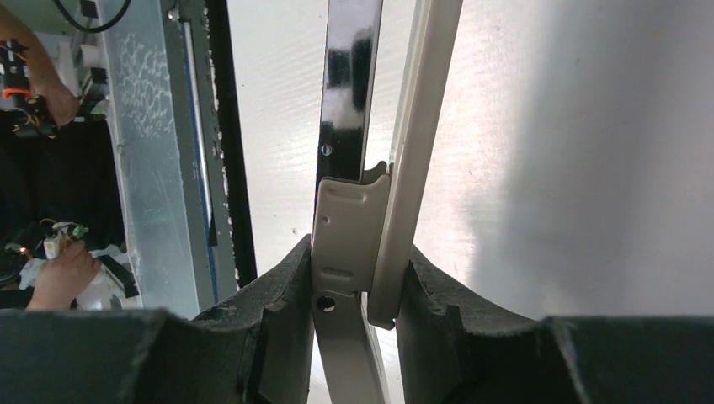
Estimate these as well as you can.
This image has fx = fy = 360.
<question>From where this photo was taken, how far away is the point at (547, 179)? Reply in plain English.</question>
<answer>The point at (547, 179) sits 5.2 in from the camera.</answer>
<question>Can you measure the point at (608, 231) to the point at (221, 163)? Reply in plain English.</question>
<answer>The direct distance between the point at (608, 231) and the point at (221, 163) works out to 12.4 in.</answer>
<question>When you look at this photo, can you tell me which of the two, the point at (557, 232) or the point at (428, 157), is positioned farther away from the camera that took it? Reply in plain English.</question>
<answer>Comparing the point at (428, 157) and the point at (557, 232), the more distant object is the point at (557, 232).</answer>
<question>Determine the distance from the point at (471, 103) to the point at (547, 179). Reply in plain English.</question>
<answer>The real-world distance between the point at (471, 103) and the point at (547, 179) is approximately 1.7 in.</answer>
